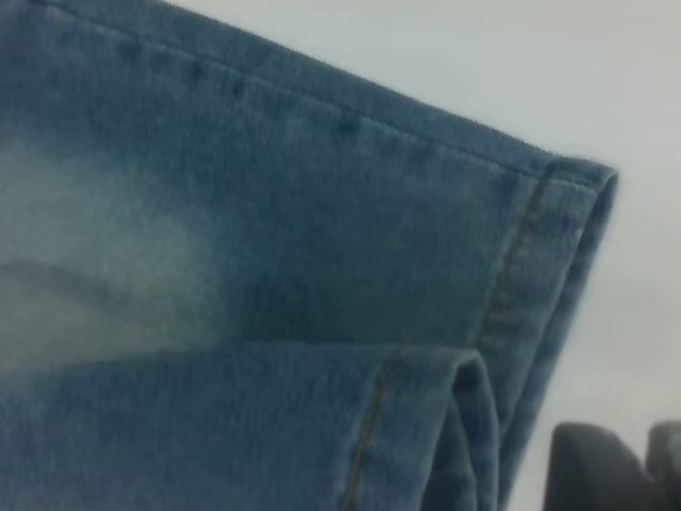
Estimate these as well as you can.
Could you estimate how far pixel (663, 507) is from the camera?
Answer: 4.7 inches
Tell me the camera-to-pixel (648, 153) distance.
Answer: 9.8 inches
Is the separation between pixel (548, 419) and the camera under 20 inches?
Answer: Yes
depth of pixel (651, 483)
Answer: 4.9 inches
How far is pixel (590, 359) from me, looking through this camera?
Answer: 9.1 inches
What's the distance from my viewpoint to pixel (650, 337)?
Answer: 9.0 inches
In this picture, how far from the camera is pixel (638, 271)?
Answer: 9.3 inches
